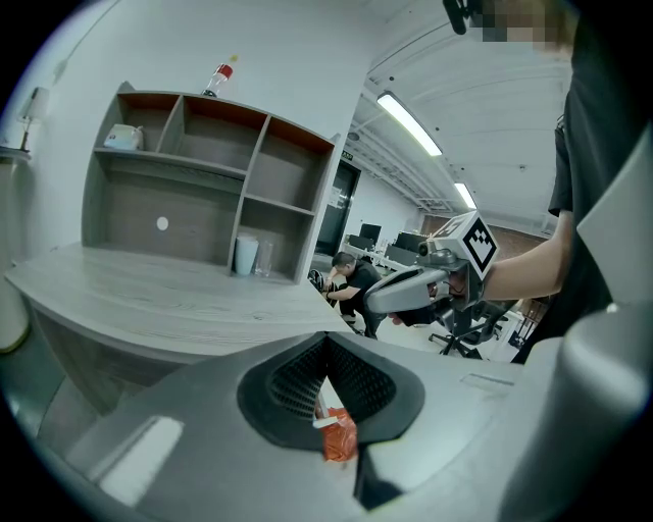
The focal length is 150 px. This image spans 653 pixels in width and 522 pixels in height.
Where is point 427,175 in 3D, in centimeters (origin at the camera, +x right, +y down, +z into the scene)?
(238.8, -194.7, 305.6)

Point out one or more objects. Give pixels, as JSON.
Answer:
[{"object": "orange bag", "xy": [339, 437]}]

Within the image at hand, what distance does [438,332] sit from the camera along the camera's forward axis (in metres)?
1.931

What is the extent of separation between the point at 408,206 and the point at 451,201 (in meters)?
1.339

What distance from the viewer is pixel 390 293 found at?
0.556ft

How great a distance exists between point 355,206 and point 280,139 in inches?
139.64

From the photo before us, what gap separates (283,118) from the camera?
15.72 inches

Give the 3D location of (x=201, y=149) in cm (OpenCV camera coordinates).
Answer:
(-46.1, -39.7, 40.1)

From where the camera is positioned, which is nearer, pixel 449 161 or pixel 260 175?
pixel 260 175

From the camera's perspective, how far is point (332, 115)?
568 mm

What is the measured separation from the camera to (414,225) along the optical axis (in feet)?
16.001

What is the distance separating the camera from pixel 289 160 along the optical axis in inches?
22.01

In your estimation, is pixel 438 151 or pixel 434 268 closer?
pixel 434 268

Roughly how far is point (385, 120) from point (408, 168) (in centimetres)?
147.2

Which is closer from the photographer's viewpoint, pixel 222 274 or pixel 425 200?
pixel 222 274

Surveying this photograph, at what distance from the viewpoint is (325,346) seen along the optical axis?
0.330ft

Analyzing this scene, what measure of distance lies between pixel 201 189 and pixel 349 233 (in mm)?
3688

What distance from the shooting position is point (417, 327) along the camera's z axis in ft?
6.573
